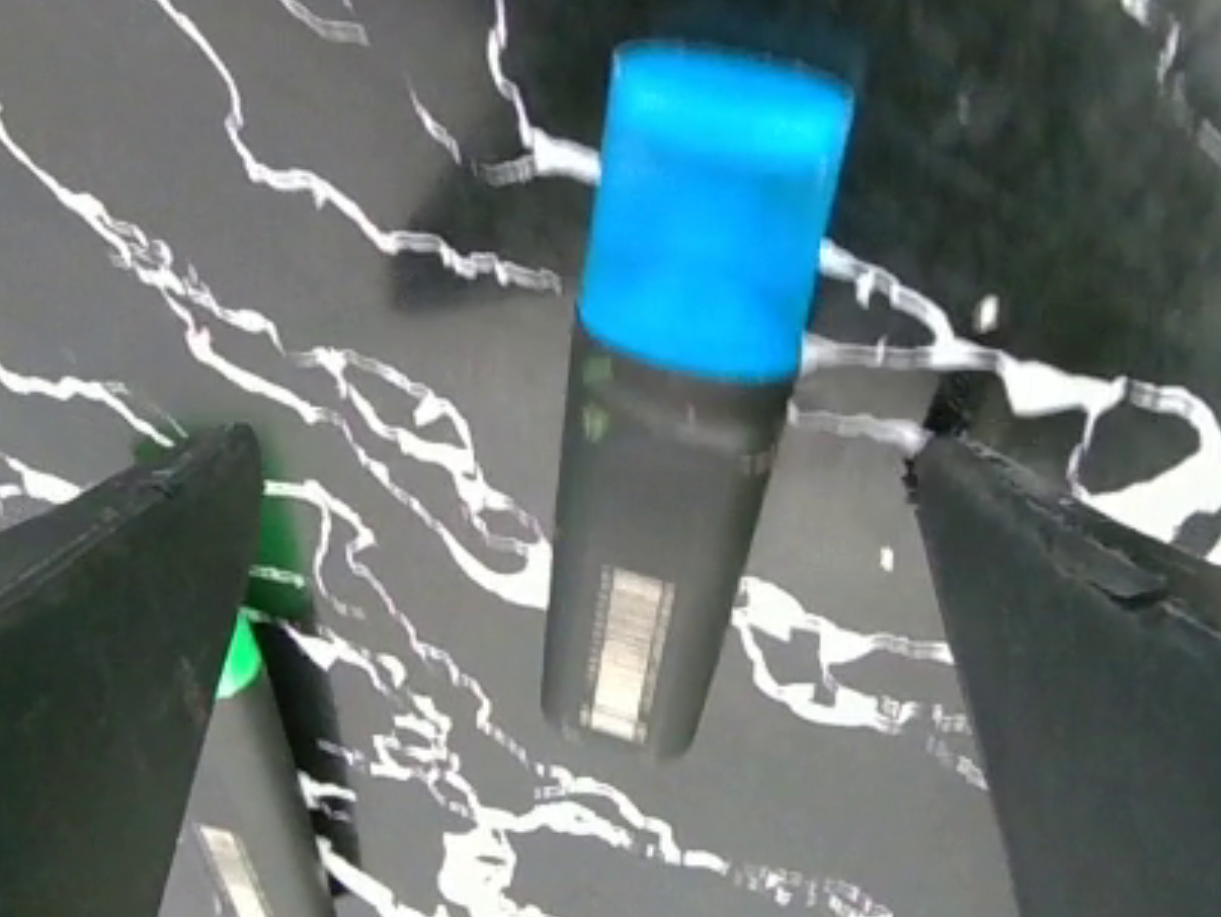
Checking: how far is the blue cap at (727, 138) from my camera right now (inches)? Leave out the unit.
4.9
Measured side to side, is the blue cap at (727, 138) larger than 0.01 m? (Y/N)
Y
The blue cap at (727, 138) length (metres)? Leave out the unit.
0.036
